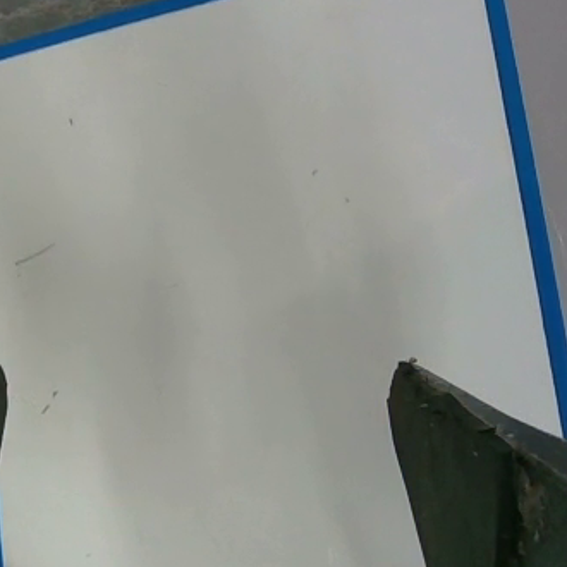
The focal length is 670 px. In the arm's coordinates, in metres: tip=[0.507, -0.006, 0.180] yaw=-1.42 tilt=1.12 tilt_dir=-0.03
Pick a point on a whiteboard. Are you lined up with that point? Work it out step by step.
Whiteboard: pixel (253, 189)
Spot straight below the gripper: (99, 406)
Offset right in the picture ~ 0.045 m
Offset up in the picture ~ 0.074 m
Picture right, in the arm's axes = (cos(yaw), sin(yaw)) = (cos(-1.42), sin(-1.42)) = (0.150, -0.989)
Picture up, in the arm's axes = (-sin(yaw), cos(yaw)) = (0.989, 0.150)
Move = offset right * picture right + offset up * picture up = 0.045 * (0.150, -0.989) + 0.074 * (0.989, 0.150) = (0.080, -0.033) m
New position = tip + move = (0.507, -0.006) + (0.080, -0.033) = (0.587, -0.039) m
Length of the move = sqrt(0.080**2 + (-0.033)**2) = 0.087 m
Lined up (within 0.02 m)? 0.087 >= 0.02, so no
